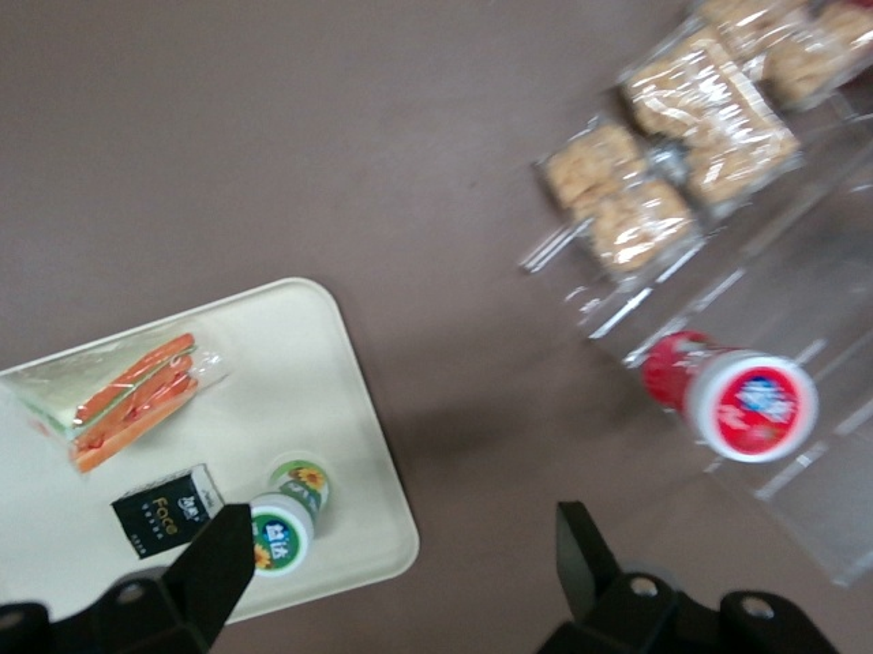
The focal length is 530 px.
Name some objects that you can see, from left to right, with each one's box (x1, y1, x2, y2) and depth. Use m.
- white tray: [0, 279, 419, 621]; 0.429 m
- packaged sandwich: [3, 326, 228, 473]; 0.343 m
- small black box: [112, 465, 224, 559]; 0.417 m
- green canister: [251, 459, 330, 576]; 0.355 m
- clear plastic container: [536, 82, 873, 585]; 0.412 m
- packaged sandwich: [621, 22, 799, 217]; 0.350 m
- red canister: [642, 331, 818, 462]; 0.252 m

